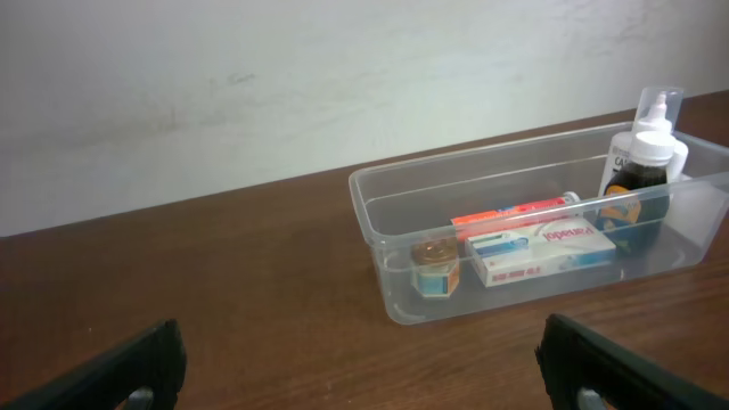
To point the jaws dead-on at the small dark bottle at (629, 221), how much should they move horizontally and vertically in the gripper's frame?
Right 21.5 centimeters; down 7.1 centimeters
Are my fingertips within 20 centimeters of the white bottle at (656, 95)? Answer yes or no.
No
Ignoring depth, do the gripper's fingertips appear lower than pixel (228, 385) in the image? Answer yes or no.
No
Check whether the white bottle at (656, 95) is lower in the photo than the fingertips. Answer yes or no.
No
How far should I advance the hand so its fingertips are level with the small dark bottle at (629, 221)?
19.3 centimeters
